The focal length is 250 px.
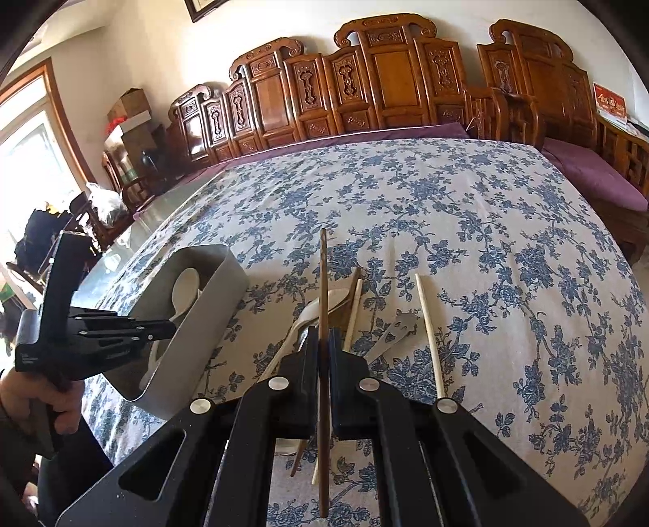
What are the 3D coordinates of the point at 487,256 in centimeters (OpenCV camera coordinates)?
(18.2, -1.9, 23.3)

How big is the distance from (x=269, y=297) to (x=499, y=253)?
266 mm

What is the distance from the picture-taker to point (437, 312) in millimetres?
207

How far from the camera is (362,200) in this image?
1.234ft

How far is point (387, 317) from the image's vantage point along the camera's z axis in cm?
21.9

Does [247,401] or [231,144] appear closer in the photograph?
[247,401]

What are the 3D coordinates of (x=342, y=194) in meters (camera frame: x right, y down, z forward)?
(0.034, -0.133, 0.406)

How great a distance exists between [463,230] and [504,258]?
2.64 inches

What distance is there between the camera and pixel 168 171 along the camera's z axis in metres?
1.607

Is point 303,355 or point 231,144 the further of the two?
point 231,144

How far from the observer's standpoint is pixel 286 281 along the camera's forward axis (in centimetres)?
28.8

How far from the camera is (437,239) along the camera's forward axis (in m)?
0.271

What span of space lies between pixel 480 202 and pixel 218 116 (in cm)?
170.1

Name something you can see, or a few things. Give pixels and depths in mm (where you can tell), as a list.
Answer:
- pale chopstick (429, 332): 193 mm
- metal fork (400, 332): 204 mm
- tray (215, 300): 245 mm
- dark brown chopstick (322, 275)

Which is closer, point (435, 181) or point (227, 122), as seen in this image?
point (435, 181)

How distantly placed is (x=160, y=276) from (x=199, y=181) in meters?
0.686

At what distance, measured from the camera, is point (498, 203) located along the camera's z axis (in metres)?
0.289

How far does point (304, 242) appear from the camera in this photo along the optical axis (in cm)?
33.5
